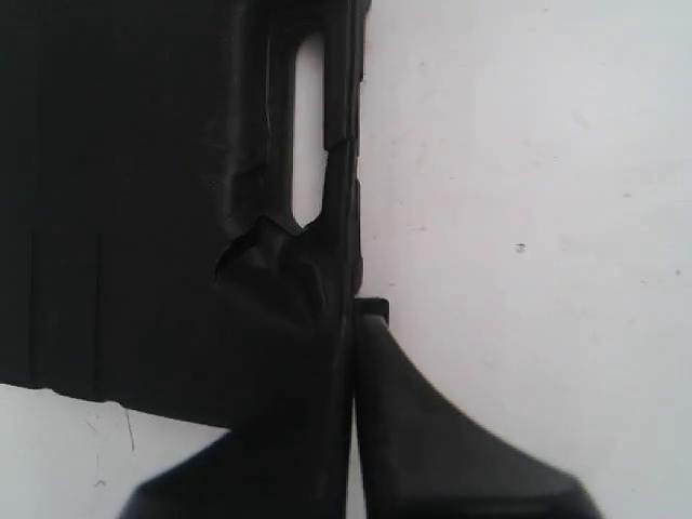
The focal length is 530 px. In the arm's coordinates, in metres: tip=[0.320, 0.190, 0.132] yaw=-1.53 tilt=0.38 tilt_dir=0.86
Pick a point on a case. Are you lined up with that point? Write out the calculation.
Case: pixel (141, 194)
Spot straight below the gripper: (429, 272)
Offset right in the image ≈ -0.128 m
Offset up in the image ≈ 0.037 m
Image right, in the arm's axes = (cos(yaw), sin(yaw)) = (cos(-1.53), sin(-1.53)) = (0.041, -0.999)
Image up, in the arm's axes = (-sin(yaw), cos(yaw)) = (0.999, 0.041)
Move = offset right · image right + offset up · image up = -0.128 · (0.041, -0.999) + 0.037 · (0.999, 0.041) = (0.032, 0.129) m
New position = tip + move = (0.320, 0.190) + (0.032, 0.129) = (0.352, 0.319) m
Distance to move = √(0.032² + 0.129²) = 0.133 m
Lined up (within 0.02 m)? 0.133 ≥ 0.02, so no
